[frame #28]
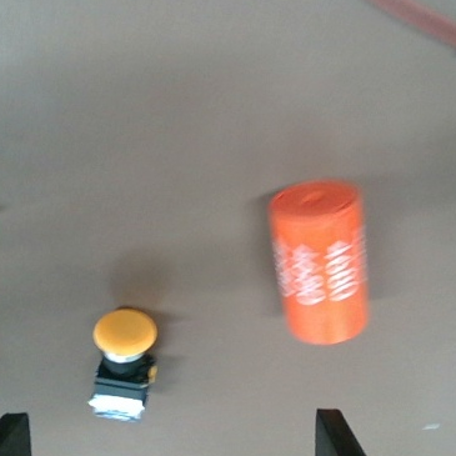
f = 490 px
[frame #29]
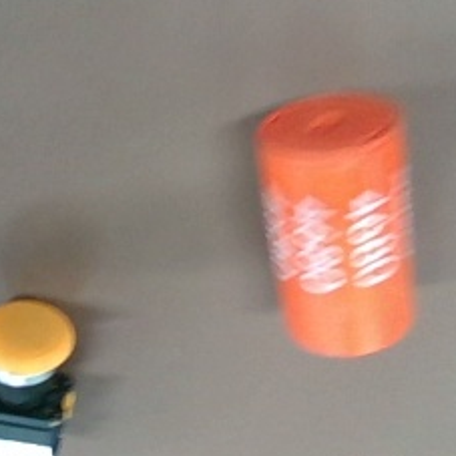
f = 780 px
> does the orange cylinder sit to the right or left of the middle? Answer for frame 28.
Right
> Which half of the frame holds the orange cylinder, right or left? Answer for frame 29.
Right
